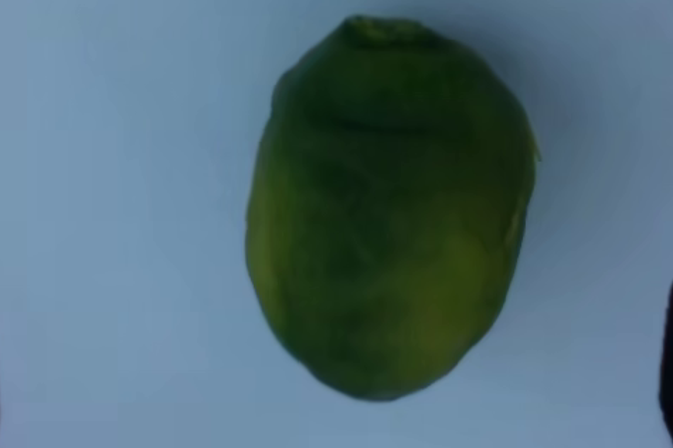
From the wrist camera, does the green mango-like fruit show up left or right of the gripper?
Answer:
right
How far forward, along the gripper's axis, is the green mango-like fruit from the tips of the jaws, in cm? Digits only.
Answer:
4.8
